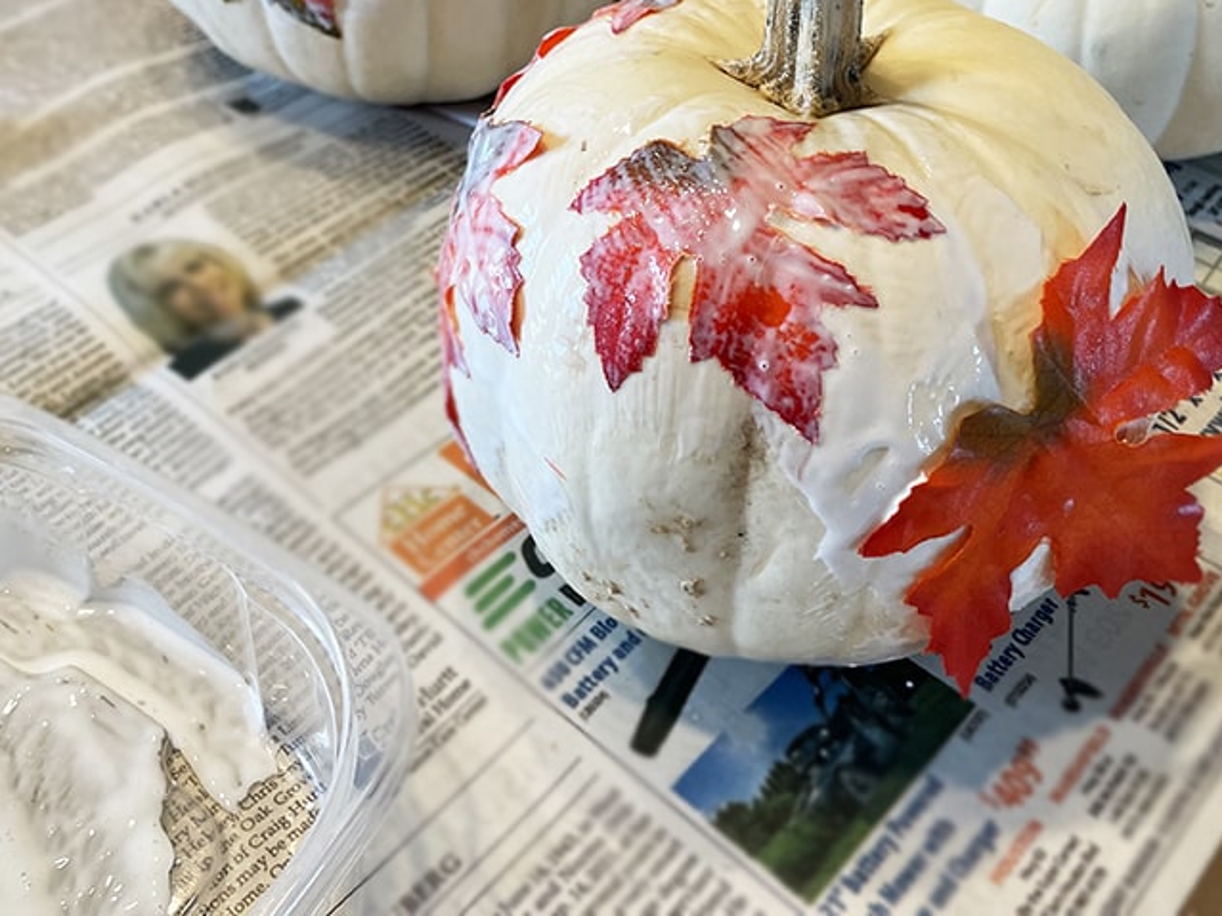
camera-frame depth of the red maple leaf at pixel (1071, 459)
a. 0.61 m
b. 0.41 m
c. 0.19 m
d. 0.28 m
b. 0.41 m
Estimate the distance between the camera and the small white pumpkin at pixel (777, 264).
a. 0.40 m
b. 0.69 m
a. 0.40 m
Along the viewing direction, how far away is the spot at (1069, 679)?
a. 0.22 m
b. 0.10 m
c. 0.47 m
c. 0.47 m
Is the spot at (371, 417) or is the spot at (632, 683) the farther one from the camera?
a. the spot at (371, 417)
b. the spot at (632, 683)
a. the spot at (371, 417)
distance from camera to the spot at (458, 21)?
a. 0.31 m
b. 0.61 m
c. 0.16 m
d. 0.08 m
b. 0.61 m
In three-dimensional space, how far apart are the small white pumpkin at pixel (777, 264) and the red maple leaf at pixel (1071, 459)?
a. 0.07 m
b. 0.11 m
a. 0.07 m
